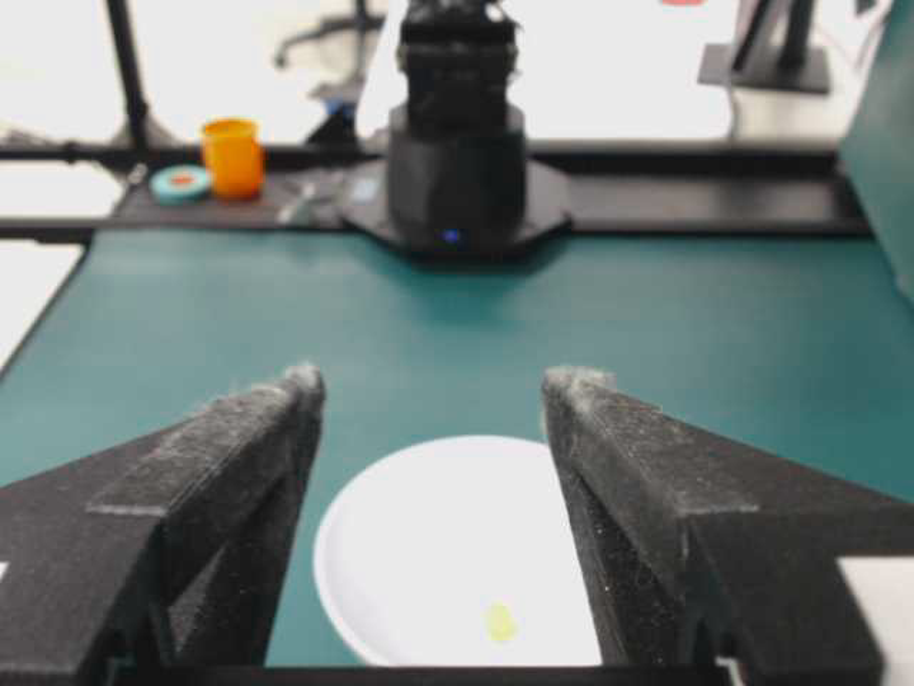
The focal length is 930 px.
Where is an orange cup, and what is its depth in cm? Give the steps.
Position in the image: (233, 153)
Edges: (204, 159), (263, 159)
Span in the image = 263 - 204 = 59 px
Physical span ≈ 5.6 cm
Distance = focal length · physical span / span in the image = 930 · 5.6 / 59 = 88.3 cm
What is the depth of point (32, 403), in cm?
60.9
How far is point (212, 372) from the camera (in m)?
0.643
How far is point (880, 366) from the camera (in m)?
0.662
